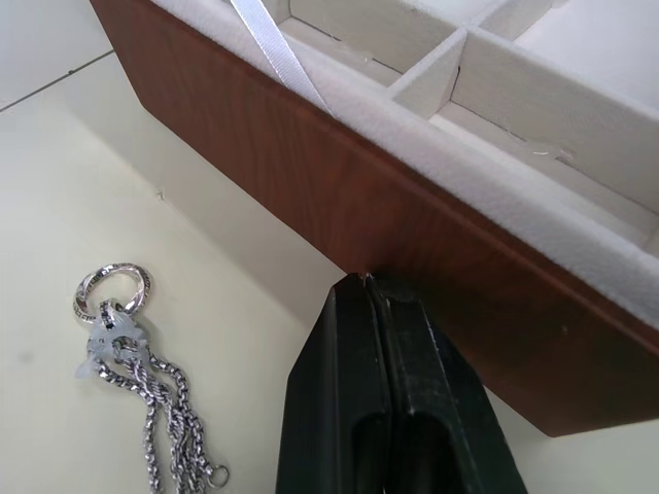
**Question:** For this image, determine the depth of point x=317, y=282.
**Answer:** 11.5 centimeters

**Question:** I'm checking: point x=213, y=135 further than 20 centimeters from the camera?
**Answer:** no

**Question:** how far away is point x=306, y=247 from point x=227, y=112
**Answer:** 4.4 centimeters

**Question:** How far is point x=213, y=135 from point x=285, y=316?
**Answer:** 5.4 centimeters

**Question:** Taking depth into account, what's the distance between point x=310, y=274 and point x=317, y=282?
**Answer:** 0.3 centimeters

**Question:** At what distance from the camera does point x=310, y=274 appear?
**Answer:** 11.6 centimeters

